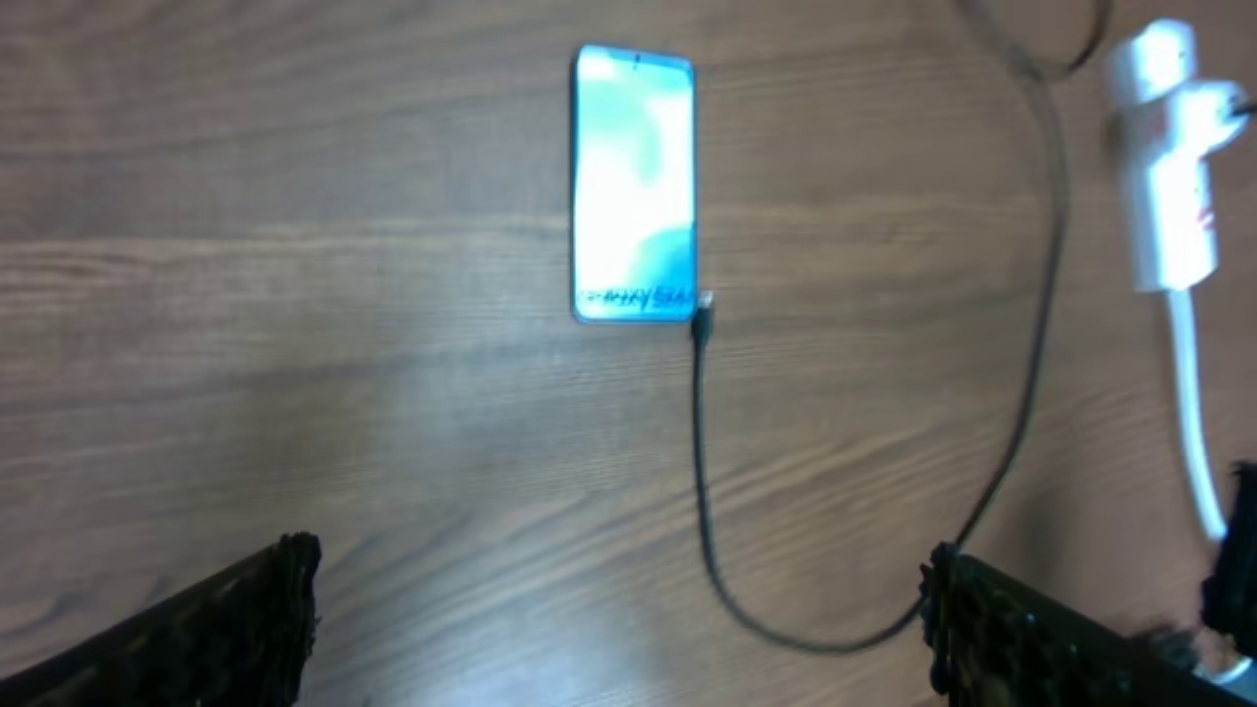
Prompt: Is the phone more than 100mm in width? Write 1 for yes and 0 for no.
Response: 0

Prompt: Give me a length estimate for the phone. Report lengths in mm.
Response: 160

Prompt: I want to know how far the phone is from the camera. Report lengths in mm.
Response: 376

